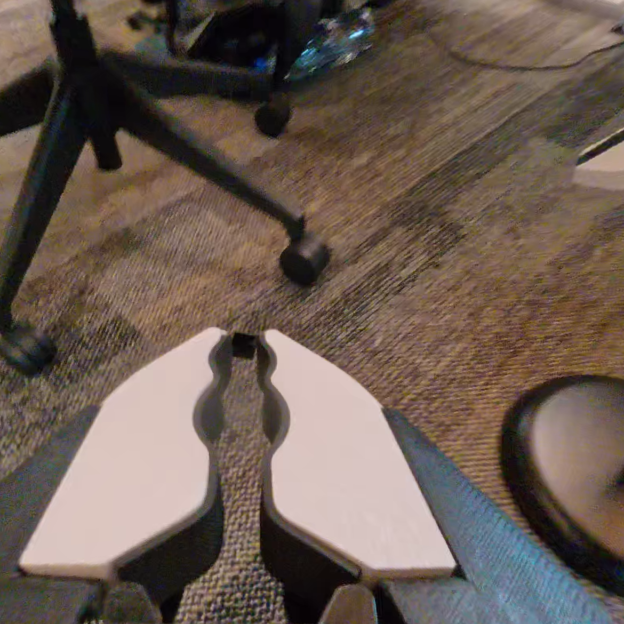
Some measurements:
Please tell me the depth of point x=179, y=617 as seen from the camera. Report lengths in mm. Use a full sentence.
Looking through the camera, point x=179, y=617 is about 351 mm away.
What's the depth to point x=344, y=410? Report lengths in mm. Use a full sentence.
The range from the camera to point x=344, y=410 is 94 mm.
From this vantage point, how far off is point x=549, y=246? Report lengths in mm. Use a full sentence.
The camera is separated from point x=549, y=246 by 743 mm.
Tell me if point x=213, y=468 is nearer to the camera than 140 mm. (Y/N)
Y
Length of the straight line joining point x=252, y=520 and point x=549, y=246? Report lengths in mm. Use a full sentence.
The vector from point x=252, y=520 to point x=549, y=246 has a length of 611 mm.
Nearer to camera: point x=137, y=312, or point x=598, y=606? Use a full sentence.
Between point x=137, y=312 and point x=598, y=606, the one closer to the camera is point x=598, y=606.
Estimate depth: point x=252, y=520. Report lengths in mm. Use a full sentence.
From where the picture was taken, point x=252, y=520 is about 417 mm away.
